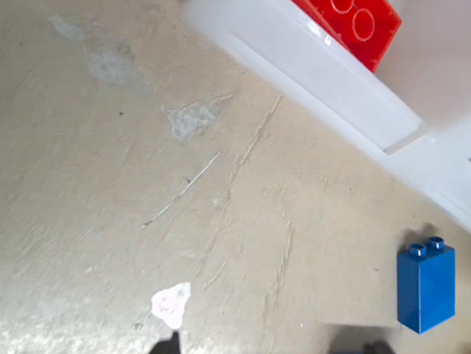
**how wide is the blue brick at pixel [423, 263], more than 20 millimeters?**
yes

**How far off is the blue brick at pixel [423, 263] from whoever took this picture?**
238 millimeters

